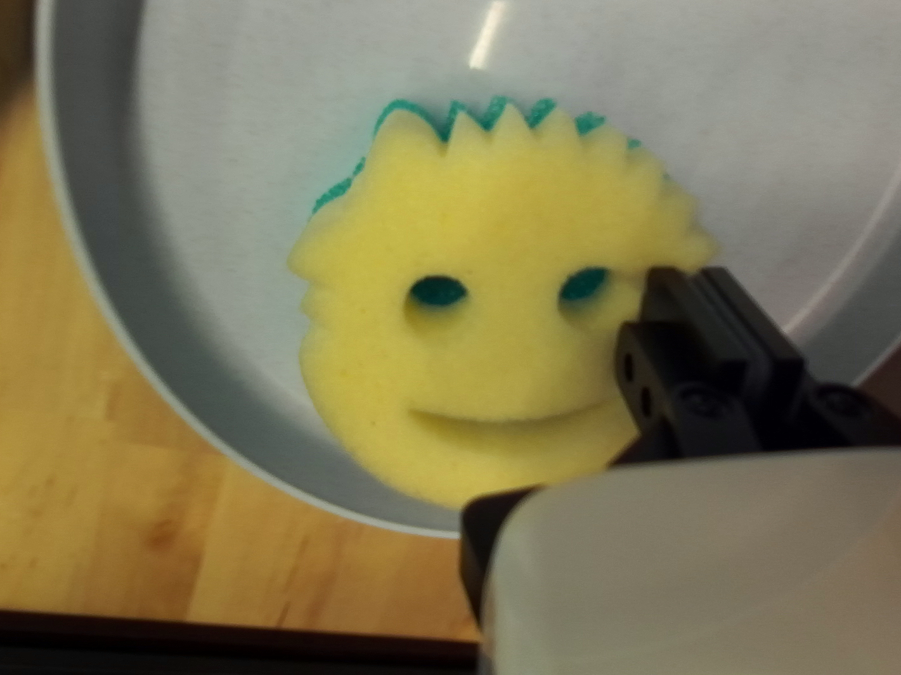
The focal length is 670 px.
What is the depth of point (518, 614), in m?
0.067
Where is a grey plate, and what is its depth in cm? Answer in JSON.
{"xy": [229, 156], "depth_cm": 16.8}
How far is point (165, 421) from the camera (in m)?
0.204
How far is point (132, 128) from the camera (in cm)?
15.9
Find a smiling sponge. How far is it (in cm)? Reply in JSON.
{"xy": [496, 231], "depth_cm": 14.4}
